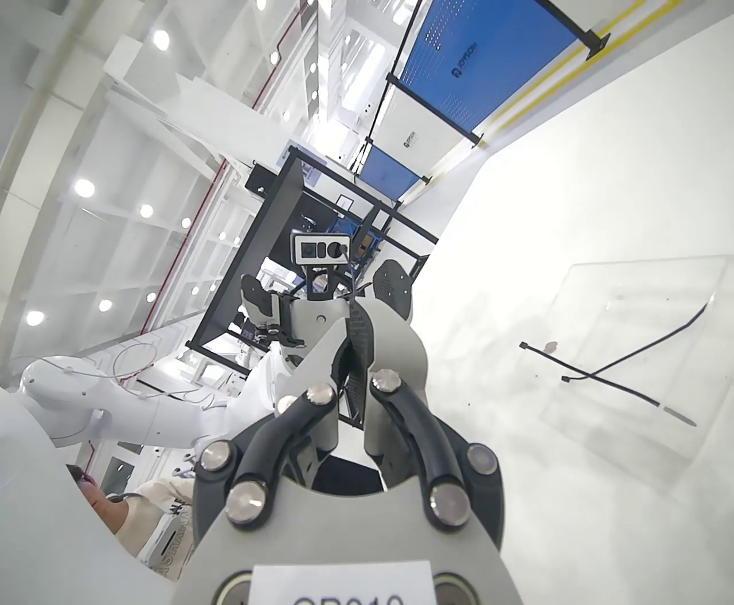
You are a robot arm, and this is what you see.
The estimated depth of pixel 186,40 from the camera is 2.39 m.
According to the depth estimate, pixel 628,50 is 1.03 m from the camera.
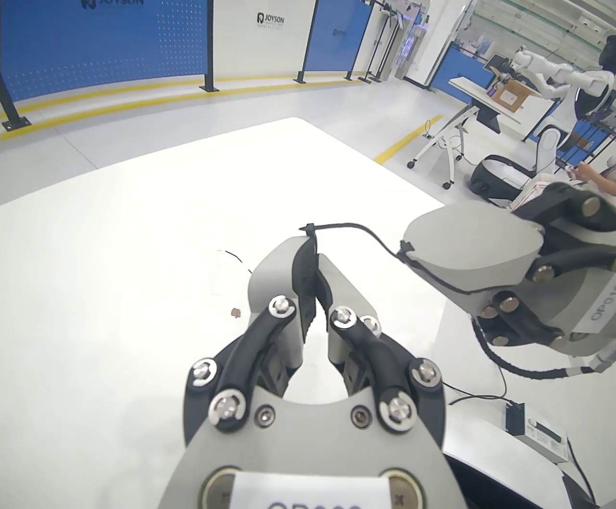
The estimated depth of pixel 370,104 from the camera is 3.23 m.
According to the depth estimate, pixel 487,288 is 0.09 m from the camera.
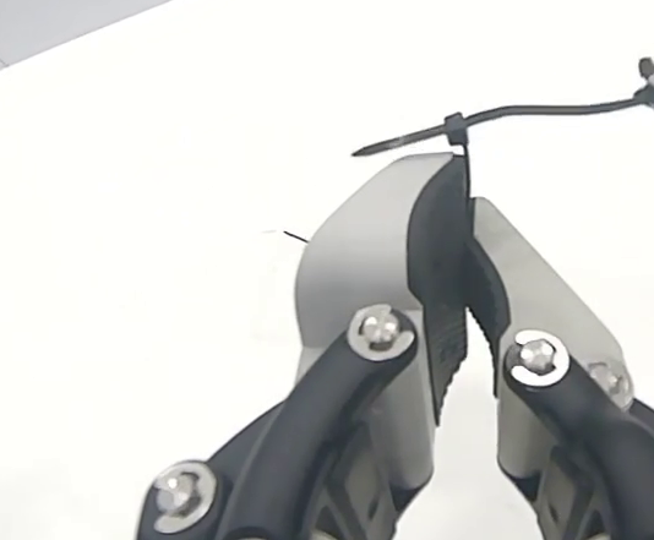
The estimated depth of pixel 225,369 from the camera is 0.32 m.
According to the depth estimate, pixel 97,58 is 0.48 m from the camera.
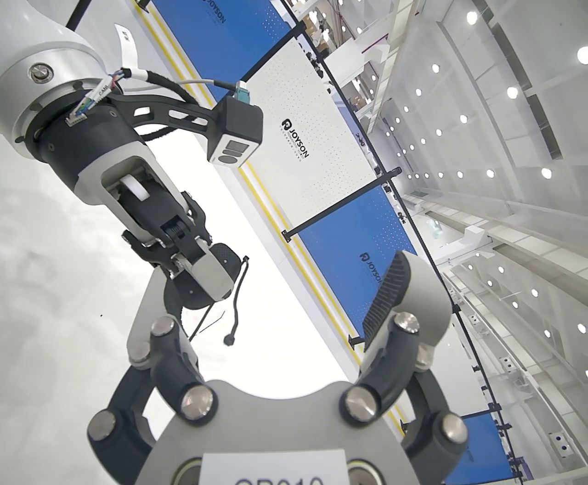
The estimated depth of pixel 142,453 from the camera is 0.05 m.
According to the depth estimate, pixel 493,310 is 4.61 m from the camera.
